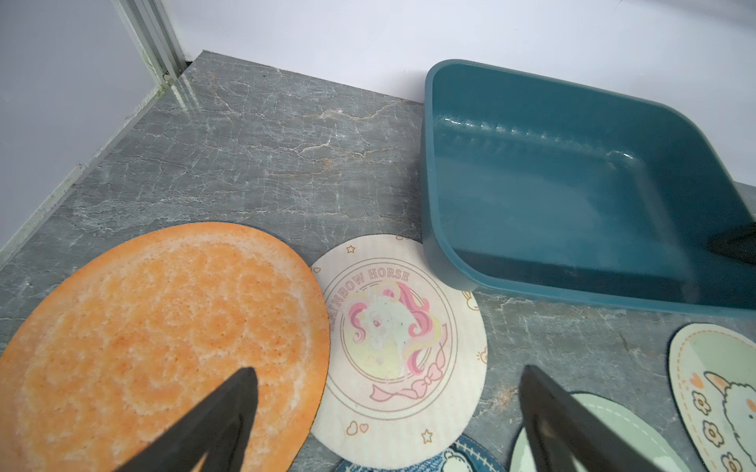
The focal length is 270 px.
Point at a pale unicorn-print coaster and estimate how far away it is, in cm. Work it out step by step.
Pixel: (392, 338)
Opposite edges: (330, 352), (487, 353)
Size in pixels = √((487 - 330)² + (353 - 352)²) = 157 px
Real size ≈ 13.8 cm
Depth = focal length · real size / size in pixels = 270 · 13.8 / 157 = 23.7 cm
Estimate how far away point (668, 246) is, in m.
0.33
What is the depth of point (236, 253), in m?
0.24
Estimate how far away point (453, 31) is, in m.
0.33
